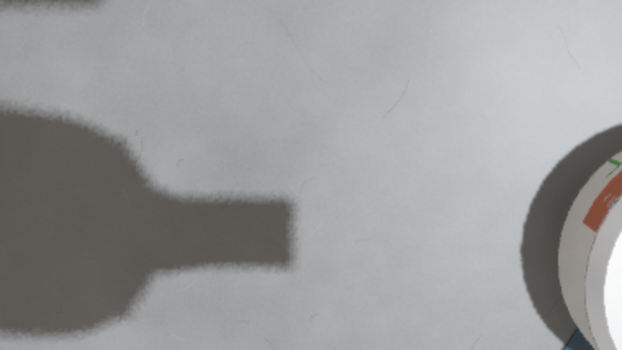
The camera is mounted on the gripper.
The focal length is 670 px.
[request] What's the camera depth reading for the spot at pixel (146, 26) in inches? Answer in a sentence.
[reply] That's 8.6 inches.
[request] What's the camera depth reading for the spot at pixel (539, 141) in inches? Answer in a sentence.
[reply] That's 8.5 inches.
[request] What's the camera depth reading for the spot at pixel (125, 210) in inches? Answer in a sentence.
[reply] That's 9.1 inches.
[request] What's the camera depth reading for the spot at pixel (54, 280) in inches? Answer in a sentence.
[reply] That's 9.3 inches.
